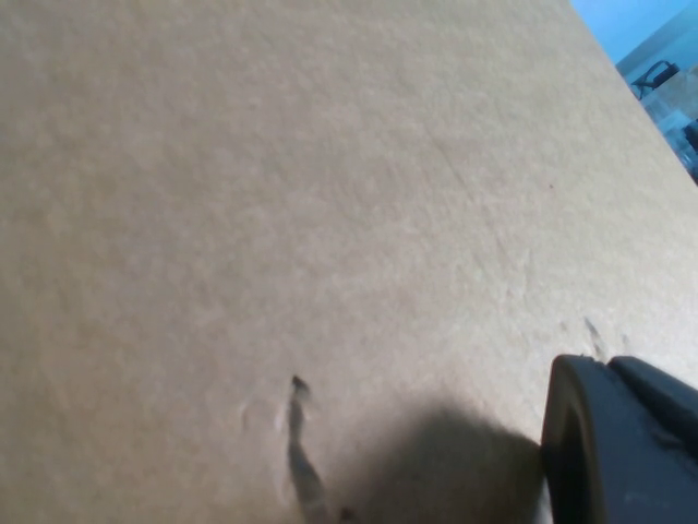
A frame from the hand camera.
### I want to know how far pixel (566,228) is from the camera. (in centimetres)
Around 17.9 cm

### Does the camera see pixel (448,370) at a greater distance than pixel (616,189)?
No

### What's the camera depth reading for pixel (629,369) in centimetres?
Around 10.7 cm

